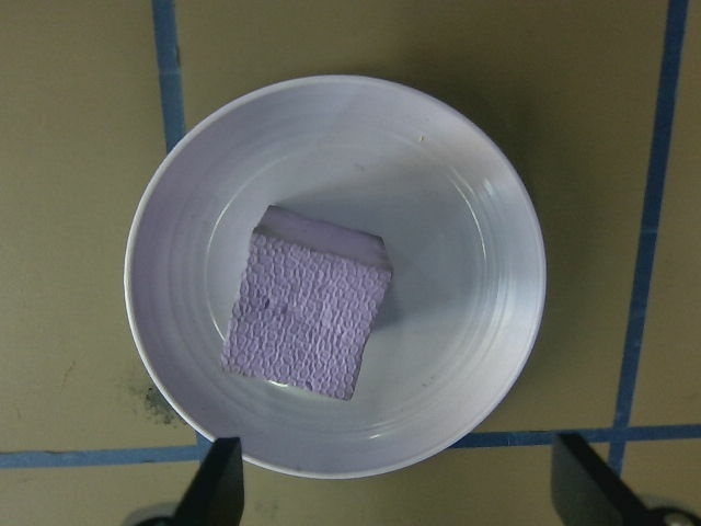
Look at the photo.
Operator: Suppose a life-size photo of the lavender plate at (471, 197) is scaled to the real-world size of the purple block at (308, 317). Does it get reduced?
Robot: yes
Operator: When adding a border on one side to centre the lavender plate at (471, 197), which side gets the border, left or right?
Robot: right
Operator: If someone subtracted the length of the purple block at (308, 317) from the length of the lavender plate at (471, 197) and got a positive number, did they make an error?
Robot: no
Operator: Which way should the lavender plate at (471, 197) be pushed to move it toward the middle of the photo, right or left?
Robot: left
